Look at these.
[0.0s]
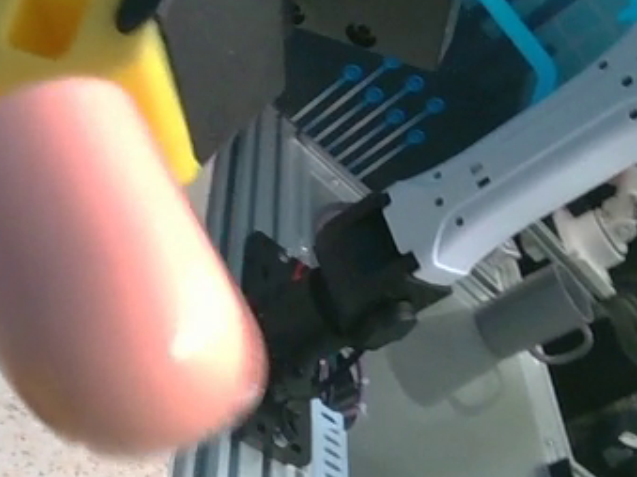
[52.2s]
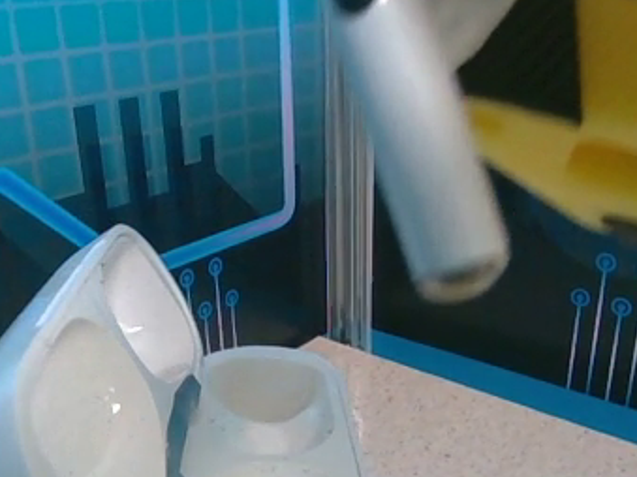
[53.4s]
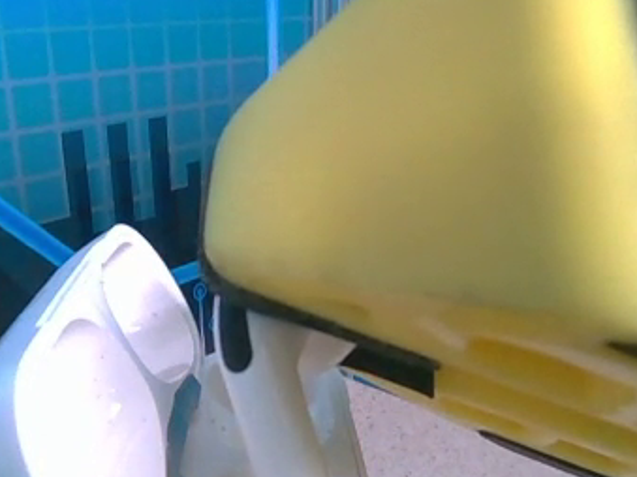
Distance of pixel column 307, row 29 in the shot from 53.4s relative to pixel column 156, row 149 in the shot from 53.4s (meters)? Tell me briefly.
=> 0.228 metres or so.
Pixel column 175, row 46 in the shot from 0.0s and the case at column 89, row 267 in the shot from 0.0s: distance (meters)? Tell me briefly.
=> About 0.051 metres apart.
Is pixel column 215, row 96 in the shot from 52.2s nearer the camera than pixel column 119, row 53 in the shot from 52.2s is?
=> No
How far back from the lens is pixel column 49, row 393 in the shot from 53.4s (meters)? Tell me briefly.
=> Close to 0.055 metres.
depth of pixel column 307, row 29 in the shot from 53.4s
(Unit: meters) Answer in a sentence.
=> Pixel column 307, row 29 in the shot from 53.4s sits about 0.756 metres away.
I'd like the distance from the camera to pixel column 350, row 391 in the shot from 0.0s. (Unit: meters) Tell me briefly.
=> Close to 0.600 metres.
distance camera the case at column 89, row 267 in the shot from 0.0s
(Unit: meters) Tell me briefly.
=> Looks like 0.053 metres.
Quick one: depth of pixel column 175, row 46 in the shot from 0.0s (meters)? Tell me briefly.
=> Looks like 0.096 metres.
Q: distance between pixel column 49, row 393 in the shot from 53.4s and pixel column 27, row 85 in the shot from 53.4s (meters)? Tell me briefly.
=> About 0.516 metres, straight-line.
